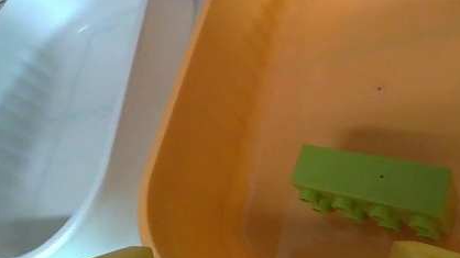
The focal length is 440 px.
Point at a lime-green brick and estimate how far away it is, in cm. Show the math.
Pixel: (394, 191)
Edge pixels: (368, 217), (383, 157)
Size in pixels = sqrt((383 - 368)^2 + (217 - 157)^2) = 62 px
Actual size: about 2.5 cm
Depth = focal length * actual size / size in pixels = 440 * 2.5 / 62 = 17.7 cm
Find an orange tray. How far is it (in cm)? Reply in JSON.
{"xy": [396, 9], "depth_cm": 25.1}
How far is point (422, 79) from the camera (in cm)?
22.3
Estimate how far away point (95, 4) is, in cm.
37.1
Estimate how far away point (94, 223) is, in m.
0.189
